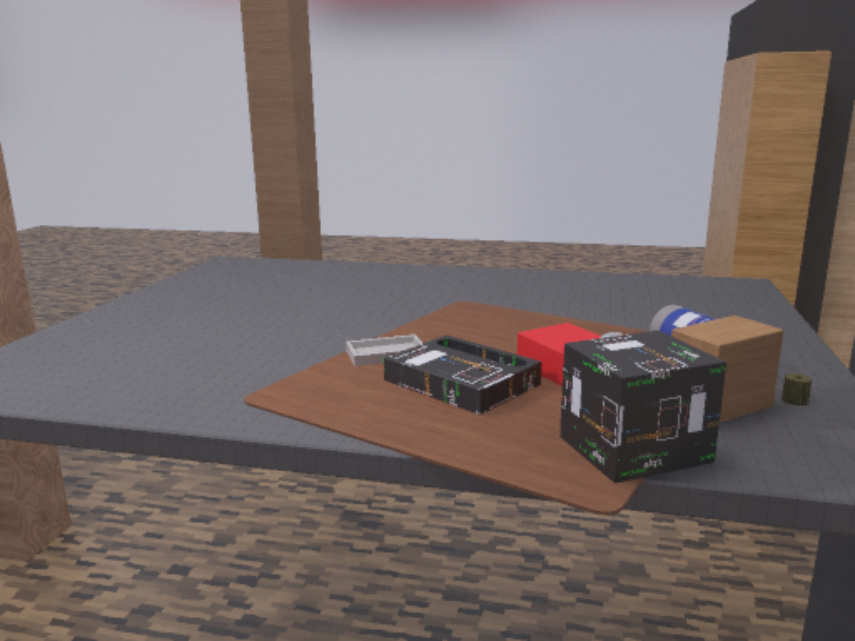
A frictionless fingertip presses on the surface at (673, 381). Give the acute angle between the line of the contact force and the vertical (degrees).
Around 90°.

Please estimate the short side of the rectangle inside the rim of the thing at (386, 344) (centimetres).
Around 4.1 centimetres.

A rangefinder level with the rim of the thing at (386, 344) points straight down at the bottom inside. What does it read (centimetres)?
Around 0.8 centimetres.

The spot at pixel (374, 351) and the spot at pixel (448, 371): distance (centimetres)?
Around 14.0 centimetres.

